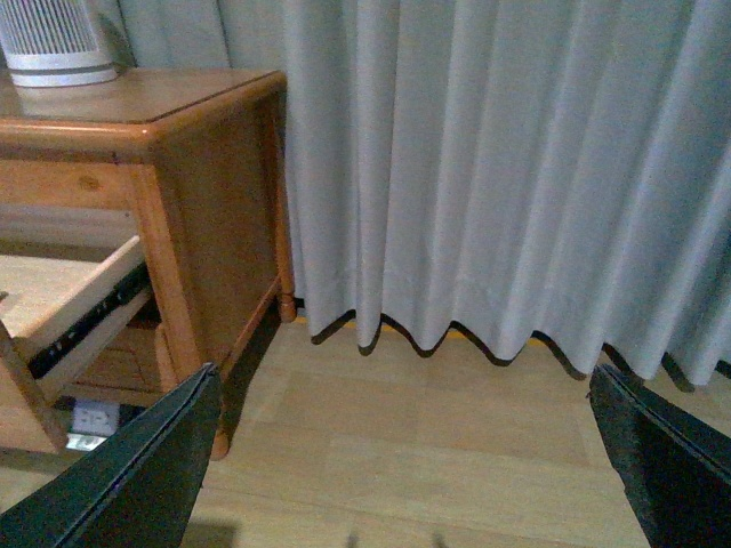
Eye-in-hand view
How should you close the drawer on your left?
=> Push its front gently and evenly until it slides fully in, keeping your gripper clear of the gap.
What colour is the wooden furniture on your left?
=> Brown
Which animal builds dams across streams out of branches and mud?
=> The beaver
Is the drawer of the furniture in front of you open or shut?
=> Open
the nightstand at x=207, y=127 or the wood floor at x=433, y=422 nearer to camera
=> The nightstand.
